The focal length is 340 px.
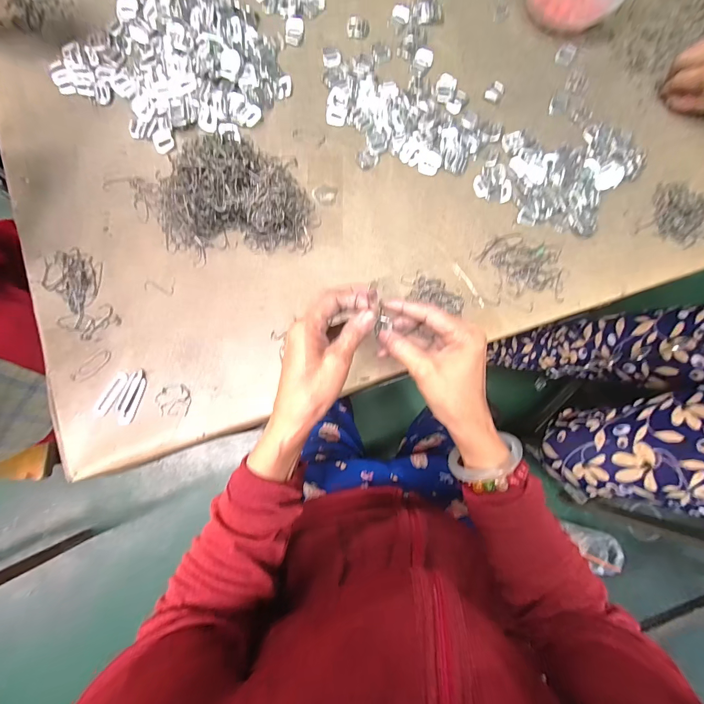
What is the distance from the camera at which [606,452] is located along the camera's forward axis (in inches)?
21.04

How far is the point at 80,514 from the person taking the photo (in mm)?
1155

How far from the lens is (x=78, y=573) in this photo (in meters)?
1.145

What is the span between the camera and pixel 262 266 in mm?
443

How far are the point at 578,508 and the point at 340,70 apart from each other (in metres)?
1.403

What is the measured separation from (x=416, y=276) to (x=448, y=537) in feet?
1.012

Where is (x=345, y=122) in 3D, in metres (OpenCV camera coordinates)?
(-0.008, -0.321, 0.481)

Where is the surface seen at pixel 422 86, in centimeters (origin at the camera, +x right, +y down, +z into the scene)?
(10.2, -38.3, 49.5)

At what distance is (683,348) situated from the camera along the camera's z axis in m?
0.594

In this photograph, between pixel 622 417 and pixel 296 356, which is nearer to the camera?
pixel 296 356

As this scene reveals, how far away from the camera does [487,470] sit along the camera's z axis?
0.965 ft

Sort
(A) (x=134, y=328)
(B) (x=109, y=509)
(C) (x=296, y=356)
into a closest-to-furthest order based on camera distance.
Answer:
1. (C) (x=296, y=356)
2. (A) (x=134, y=328)
3. (B) (x=109, y=509)

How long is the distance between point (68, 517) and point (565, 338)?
1.573 metres

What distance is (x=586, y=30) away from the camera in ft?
1.695

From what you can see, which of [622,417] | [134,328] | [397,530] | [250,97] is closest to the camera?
[397,530]

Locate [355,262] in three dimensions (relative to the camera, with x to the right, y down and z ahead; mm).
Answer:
(5, -116, 445)

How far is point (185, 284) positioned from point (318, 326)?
25.6 cm

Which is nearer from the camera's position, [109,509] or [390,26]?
[390,26]

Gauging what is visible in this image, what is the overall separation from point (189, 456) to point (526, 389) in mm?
1160

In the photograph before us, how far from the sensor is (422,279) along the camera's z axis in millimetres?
443

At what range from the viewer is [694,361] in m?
0.585

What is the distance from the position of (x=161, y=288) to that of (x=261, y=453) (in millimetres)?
284

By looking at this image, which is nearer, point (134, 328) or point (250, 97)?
point (134, 328)
